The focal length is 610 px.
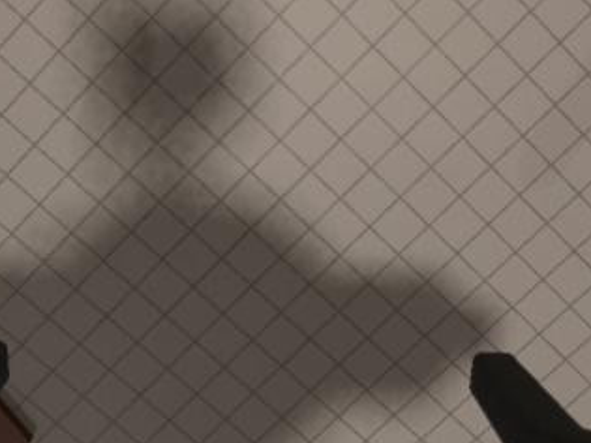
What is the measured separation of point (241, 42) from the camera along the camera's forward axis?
0.429 ft

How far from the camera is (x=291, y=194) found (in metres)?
0.142

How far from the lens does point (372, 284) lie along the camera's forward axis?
15.0 cm

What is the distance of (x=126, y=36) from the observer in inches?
5.05

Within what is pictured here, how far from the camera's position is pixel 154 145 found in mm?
136

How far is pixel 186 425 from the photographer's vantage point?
15.7cm

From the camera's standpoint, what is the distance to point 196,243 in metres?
0.143

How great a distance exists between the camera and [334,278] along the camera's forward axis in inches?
5.87

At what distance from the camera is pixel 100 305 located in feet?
0.478

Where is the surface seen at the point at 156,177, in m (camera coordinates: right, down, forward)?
(-0.032, -0.010, 0.138)
